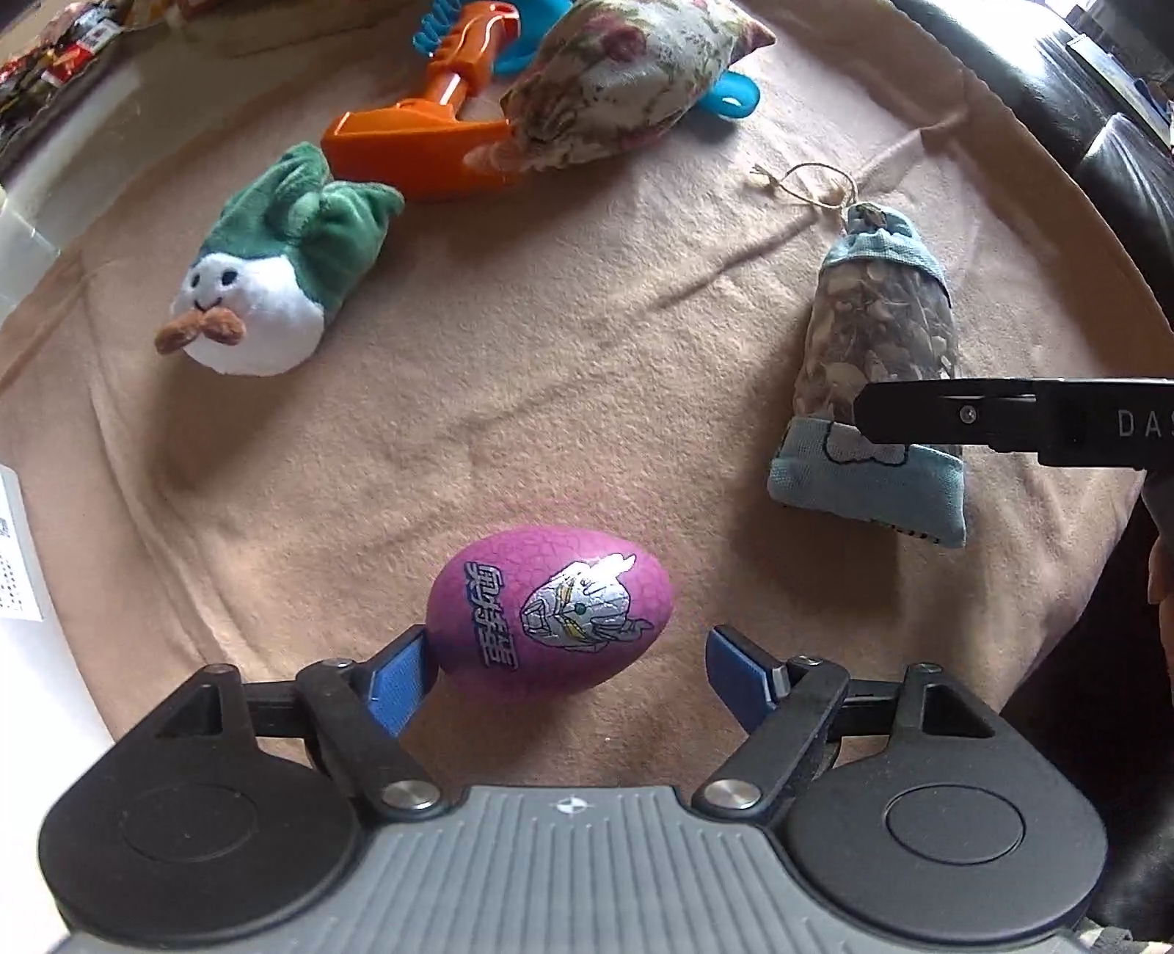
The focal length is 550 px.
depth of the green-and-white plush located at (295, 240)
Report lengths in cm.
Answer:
~14.0 cm
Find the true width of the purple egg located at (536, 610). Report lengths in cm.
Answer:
~4.0 cm
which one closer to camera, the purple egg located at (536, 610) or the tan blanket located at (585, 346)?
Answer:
the purple egg
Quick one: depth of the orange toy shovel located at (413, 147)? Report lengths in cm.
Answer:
~16.4 cm
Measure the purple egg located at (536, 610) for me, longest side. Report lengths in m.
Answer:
~0.059 m
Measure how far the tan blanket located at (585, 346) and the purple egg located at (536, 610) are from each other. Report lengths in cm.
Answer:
~10.7 cm
